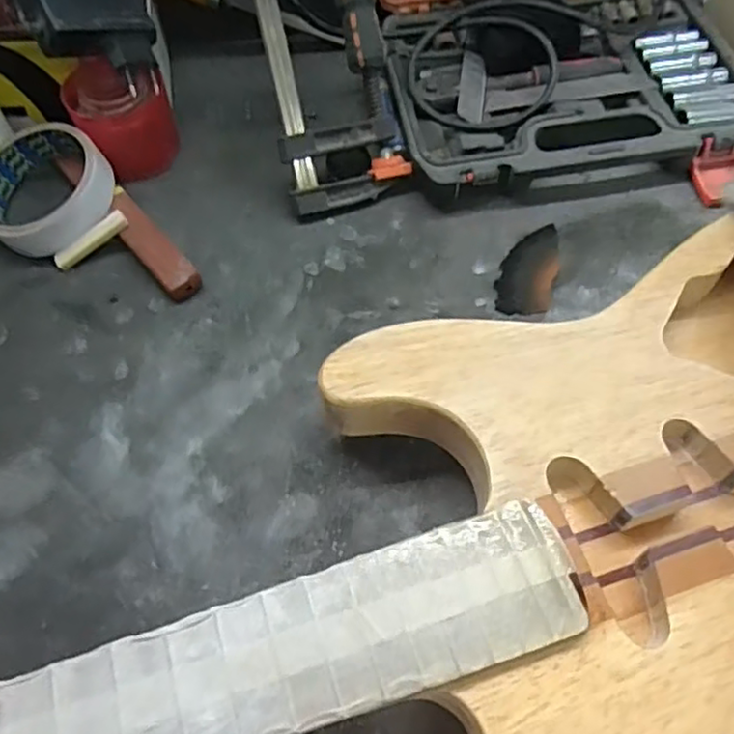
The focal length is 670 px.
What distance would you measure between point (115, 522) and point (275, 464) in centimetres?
8.8

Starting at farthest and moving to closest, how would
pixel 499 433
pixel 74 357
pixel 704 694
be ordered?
pixel 74 357
pixel 499 433
pixel 704 694

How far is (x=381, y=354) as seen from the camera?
33.6 centimetres

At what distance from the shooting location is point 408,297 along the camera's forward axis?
425 millimetres

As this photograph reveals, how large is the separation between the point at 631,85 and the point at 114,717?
0.50m

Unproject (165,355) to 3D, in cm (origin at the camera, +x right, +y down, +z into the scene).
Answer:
(-11.9, -0.6, 40.6)

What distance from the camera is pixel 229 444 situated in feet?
1.23

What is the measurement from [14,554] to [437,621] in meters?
0.23

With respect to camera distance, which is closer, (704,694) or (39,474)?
(704,694)

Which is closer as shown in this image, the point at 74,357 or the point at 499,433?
the point at 499,433

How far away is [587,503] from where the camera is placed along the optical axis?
31.6cm

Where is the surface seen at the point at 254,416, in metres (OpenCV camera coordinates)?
(-0.063, 0.029, 0.384)

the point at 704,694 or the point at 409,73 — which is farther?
the point at 409,73

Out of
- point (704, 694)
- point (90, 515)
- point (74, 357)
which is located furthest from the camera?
point (74, 357)

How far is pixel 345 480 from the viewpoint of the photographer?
0.36 meters

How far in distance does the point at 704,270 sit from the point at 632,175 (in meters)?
0.13

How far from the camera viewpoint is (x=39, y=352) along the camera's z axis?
1.351 feet

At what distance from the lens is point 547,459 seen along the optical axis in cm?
30.6

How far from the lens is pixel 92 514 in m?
0.36

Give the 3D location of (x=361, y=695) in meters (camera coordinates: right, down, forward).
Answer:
(-0.002, 0.122, 0.243)

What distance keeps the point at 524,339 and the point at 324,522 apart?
14.1cm

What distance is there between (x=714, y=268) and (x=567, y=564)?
0.662 ft

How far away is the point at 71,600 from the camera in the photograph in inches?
13.11
